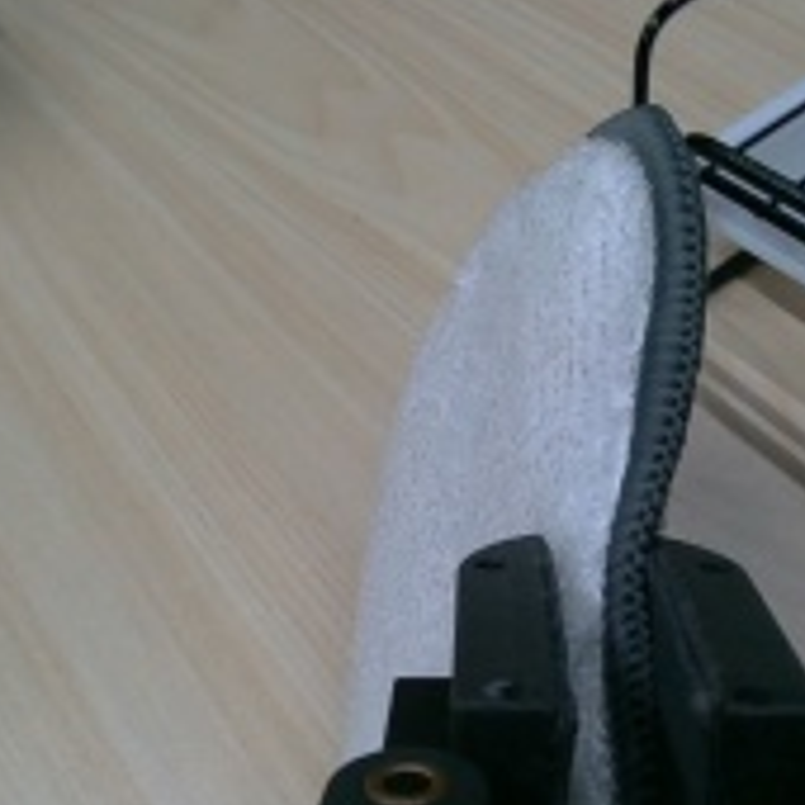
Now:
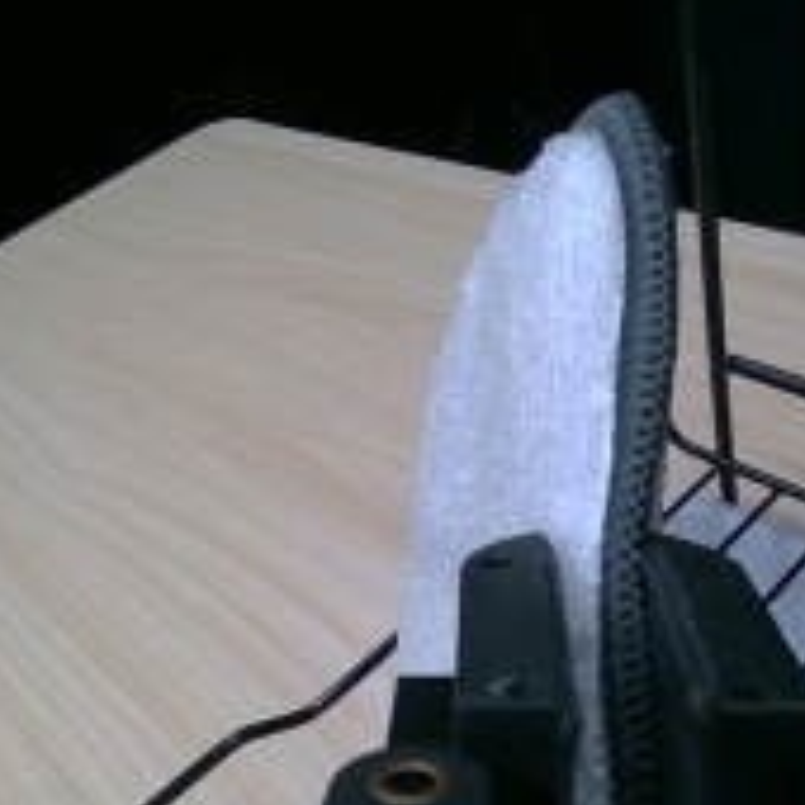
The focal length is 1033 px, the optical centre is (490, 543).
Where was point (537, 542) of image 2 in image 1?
moved
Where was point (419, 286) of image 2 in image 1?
out of view
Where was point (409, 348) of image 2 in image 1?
out of view
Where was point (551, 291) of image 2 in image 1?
moved
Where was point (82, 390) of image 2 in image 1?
out of view
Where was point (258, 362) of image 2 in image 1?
out of view
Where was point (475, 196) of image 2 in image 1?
out of view
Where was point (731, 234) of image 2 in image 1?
out of view
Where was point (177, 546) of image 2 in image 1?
out of view
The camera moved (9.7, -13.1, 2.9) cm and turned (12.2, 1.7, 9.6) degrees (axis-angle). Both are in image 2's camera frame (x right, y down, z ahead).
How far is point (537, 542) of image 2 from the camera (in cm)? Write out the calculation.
Same point in image 1: it moved, so can't triangulate
Depth by eye ≈ 11.3 cm
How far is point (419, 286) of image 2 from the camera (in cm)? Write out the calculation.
Same point in image 1: out of view, so can't triangulate
Depth by eye ≈ 41.7 cm
